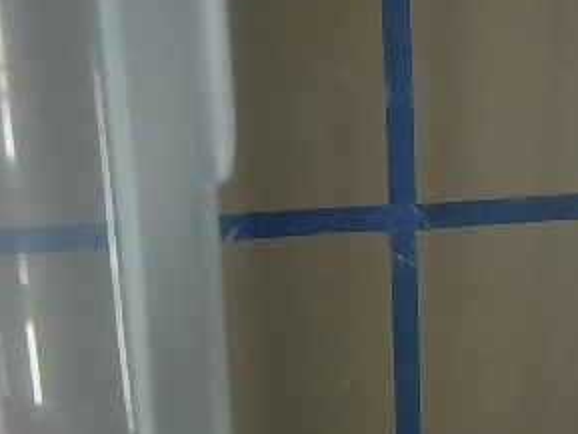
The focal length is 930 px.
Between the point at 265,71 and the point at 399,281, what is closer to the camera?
the point at 265,71

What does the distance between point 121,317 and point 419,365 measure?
4.47 inches

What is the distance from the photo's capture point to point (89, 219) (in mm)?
337

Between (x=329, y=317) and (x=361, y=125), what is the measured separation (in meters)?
0.074

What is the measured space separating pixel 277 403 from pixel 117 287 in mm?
76

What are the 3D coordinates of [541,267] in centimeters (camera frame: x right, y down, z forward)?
(9.5, 1.9, 34.5)

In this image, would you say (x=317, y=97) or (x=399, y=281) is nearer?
(x=317, y=97)

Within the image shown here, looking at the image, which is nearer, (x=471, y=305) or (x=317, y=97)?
(x=317, y=97)

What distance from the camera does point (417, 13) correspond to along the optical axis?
31.6cm

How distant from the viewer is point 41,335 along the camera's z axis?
0.350 m

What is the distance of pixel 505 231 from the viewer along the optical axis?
1.116 feet

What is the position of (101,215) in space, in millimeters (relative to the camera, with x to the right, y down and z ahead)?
(-67, -1, 336)

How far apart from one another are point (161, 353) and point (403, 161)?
4.54 inches

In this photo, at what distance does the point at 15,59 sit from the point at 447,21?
14.7 cm

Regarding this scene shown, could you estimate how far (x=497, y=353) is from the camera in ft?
1.164

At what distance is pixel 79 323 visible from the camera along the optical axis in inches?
13.72

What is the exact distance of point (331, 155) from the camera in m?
0.331

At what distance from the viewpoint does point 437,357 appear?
13.97 inches

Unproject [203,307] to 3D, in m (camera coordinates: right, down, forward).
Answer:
(-0.032, 0.033, 0.347)

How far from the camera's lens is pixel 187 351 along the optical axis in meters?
0.352

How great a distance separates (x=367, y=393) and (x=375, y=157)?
0.094m
